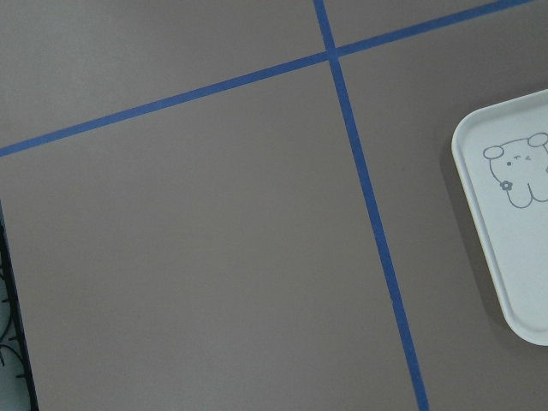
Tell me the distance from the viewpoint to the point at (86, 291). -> about 0.423 metres
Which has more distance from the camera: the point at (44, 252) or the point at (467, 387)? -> the point at (44, 252)
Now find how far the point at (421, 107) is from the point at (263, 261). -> about 0.214 metres
